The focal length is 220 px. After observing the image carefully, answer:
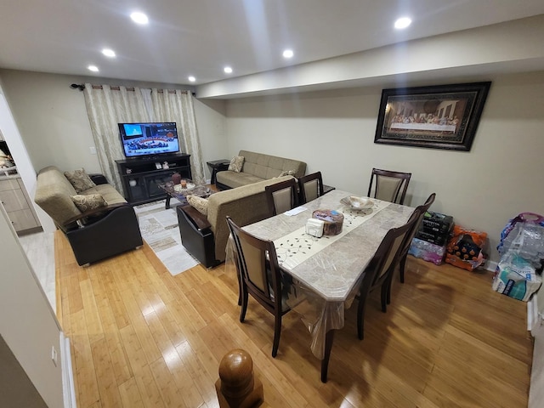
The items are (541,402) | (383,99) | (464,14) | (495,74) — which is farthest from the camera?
(383,99)

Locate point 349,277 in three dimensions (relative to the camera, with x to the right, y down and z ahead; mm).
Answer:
(457, 432, 1271)

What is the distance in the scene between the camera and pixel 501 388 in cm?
141

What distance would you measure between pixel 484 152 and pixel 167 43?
11.7 feet

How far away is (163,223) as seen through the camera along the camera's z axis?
11.8 feet

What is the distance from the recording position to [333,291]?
3.84 ft

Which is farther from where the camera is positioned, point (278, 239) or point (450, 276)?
point (450, 276)

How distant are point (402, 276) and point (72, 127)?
556 centimetres

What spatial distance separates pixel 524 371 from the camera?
4.92ft

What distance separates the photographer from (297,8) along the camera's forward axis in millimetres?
1490

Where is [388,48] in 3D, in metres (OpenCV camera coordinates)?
(1.19, -1.57, 2.19)

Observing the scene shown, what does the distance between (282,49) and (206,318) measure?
281cm

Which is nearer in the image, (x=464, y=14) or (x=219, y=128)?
(x=464, y=14)

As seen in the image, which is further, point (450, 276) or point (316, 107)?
point (316, 107)

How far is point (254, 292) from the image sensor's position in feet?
5.29

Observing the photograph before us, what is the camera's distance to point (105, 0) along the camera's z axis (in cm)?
139

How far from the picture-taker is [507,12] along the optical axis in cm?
148

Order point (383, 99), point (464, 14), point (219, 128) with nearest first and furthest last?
1. point (464, 14)
2. point (383, 99)
3. point (219, 128)

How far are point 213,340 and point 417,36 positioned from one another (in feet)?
10.3

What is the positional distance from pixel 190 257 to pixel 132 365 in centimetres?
127

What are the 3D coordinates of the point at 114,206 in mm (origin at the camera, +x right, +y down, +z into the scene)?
(-1887, 25, 2586)

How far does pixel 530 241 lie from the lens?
2.06 metres

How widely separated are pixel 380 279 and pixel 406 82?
247cm
